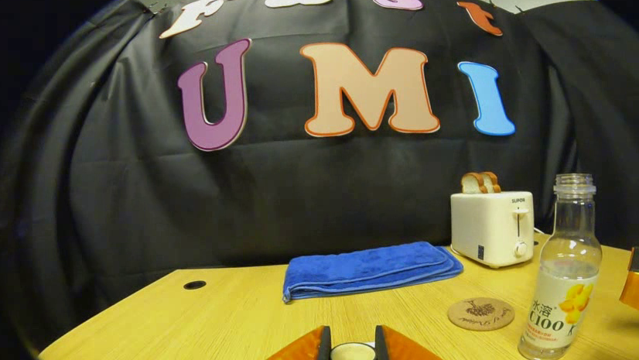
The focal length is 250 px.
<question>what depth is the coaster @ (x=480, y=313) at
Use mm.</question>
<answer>Looks like 207 millimetres.</answer>
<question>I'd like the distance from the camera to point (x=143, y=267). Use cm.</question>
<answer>That's 57.7 centimetres.</answer>
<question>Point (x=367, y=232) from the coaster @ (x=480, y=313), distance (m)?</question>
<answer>It's about 0.390 metres.</answer>
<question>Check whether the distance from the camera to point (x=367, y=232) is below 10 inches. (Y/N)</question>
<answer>N</answer>
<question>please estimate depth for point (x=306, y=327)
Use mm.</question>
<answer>Estimated at 269 millimetres.</answer>
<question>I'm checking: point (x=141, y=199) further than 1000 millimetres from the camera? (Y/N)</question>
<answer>N</answer>
